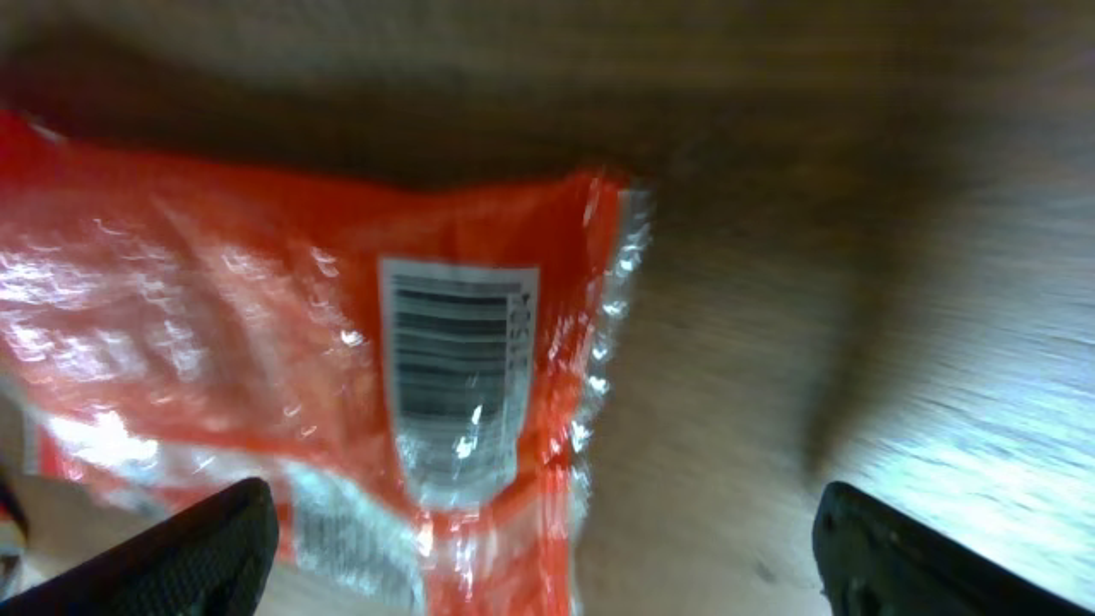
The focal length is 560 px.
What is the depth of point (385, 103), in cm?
9.5
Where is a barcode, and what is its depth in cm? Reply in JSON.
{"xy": [457, 308], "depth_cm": 9.2}
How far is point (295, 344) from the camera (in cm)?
11.0
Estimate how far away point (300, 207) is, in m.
0.100
